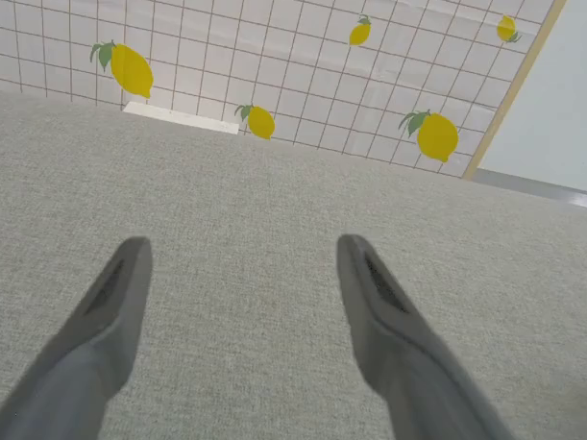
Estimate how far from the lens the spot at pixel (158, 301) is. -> about 8.7 in
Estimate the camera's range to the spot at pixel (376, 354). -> about 3.5 in
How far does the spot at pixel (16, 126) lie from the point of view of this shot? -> about 12.8 in
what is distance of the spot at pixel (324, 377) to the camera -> about 8.3 in
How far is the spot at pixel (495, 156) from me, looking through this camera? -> about 45.2 in
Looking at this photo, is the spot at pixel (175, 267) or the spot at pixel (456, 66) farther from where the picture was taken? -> the spot at pixel (456, 66)
